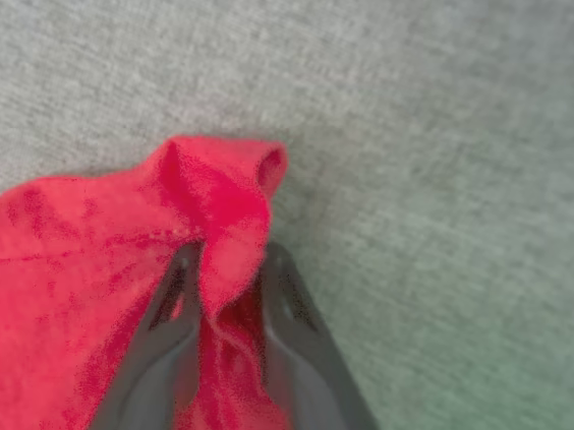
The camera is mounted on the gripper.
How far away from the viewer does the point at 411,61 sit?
69 mm.

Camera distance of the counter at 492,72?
69 mm.

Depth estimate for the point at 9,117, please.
74 mm.

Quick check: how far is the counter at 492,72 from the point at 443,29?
8 mm.

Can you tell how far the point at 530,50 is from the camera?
68 mm.

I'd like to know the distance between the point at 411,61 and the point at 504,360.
45 mm.

